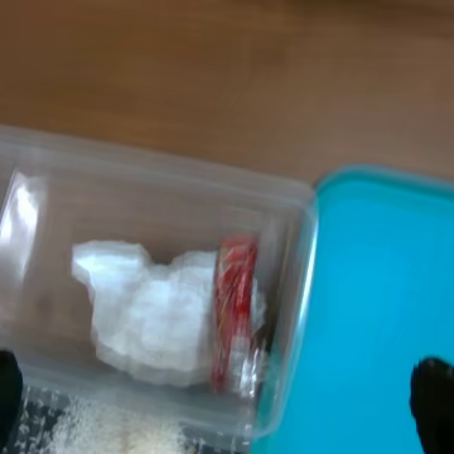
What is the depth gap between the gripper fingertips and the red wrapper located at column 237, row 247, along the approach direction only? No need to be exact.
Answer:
about 26 centimetres
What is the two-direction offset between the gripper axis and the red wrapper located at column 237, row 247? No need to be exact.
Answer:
right: 2 centimetres / down: 11 centimetres
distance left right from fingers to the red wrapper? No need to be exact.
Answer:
right: 2 centimetres
